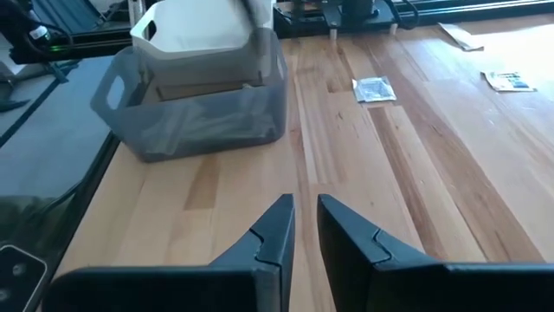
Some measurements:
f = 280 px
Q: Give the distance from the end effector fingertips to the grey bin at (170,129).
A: The gap is 23.0cm.
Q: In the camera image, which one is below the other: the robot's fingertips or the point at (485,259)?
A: In the camera image, the point at (485,259) is below the robot's fingertips.
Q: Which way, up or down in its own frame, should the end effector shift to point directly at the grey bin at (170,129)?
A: You'd move down.
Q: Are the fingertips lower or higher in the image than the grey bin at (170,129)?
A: In the image, the fingertips appear lower than the grey bin at (170,129).
